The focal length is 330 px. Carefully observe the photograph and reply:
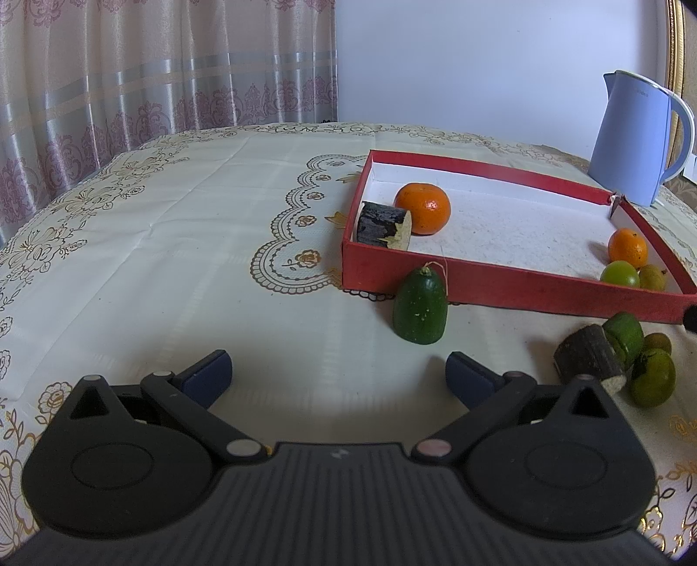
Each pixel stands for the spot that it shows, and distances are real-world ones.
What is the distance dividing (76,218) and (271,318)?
0.306 metres

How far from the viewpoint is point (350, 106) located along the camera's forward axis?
3.908 ft

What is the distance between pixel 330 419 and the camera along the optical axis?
0.429 feet

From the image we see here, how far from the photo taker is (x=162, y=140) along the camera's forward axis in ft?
1.732

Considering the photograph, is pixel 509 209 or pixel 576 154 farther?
pixel 576 154

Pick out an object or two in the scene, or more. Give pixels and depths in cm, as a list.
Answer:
- large orange [423, 208]: 22.9 cm
- dark green fruit [421, 309]: 15.5 cm
- cloth-covered desk [174, 270]: 21.3 cm
- red tray [501, 290]: 17.4 cm

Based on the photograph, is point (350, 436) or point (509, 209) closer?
point (350, 436)

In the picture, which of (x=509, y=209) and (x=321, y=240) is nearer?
(x=321, y=240)

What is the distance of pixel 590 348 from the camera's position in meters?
0.120

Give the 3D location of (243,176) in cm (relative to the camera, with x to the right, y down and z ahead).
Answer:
(-11.3, -11.7, 35.6)

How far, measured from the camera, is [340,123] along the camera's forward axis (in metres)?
0.573

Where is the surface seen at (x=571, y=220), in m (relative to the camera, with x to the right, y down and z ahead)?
(0.250, -0.060, 0.283)

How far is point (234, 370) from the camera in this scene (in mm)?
150

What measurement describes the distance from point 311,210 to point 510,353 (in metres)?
0.202

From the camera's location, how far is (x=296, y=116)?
111.6cm

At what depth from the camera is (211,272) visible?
0.212 m

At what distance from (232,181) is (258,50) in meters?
0.776

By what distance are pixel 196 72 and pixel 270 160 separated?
0.621m
